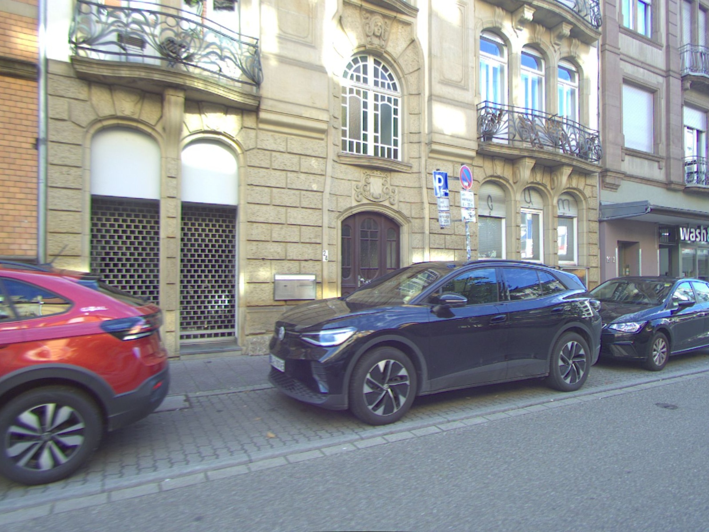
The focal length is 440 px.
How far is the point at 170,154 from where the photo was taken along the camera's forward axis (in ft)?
23.4

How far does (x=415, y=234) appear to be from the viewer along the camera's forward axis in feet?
30.8

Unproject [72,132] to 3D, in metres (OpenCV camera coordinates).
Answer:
(-4.10, -1.86, 6.47)

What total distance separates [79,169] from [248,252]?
8.93 ft

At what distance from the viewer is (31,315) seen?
3145 mm

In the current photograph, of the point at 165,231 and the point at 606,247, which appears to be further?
the point at 606,247

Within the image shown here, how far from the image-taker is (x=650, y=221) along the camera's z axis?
43.9ft

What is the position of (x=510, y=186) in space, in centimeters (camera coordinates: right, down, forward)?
(388, -188, 1074)

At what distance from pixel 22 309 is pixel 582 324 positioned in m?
5.96

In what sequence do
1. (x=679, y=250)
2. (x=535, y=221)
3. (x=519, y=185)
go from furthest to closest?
1. (x=679, y=250)
2. (x=535, y=221)
3. (x=519, y=185)

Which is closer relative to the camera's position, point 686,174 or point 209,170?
point 209,170

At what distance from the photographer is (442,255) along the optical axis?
31.5 feet

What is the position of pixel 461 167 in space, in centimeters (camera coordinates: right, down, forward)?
(190, -169, 774)

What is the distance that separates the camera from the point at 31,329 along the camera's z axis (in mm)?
3113

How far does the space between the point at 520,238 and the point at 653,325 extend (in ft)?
15.6

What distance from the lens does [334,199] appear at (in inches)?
337

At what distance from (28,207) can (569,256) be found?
1223 cm

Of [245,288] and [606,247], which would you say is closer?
[245,288]

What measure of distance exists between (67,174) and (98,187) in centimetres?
48

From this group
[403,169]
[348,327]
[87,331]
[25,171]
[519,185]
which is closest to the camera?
[87,331]

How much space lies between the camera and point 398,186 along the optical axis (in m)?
9.30

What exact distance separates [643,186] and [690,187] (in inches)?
88.1

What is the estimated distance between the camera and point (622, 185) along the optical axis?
12.9 m
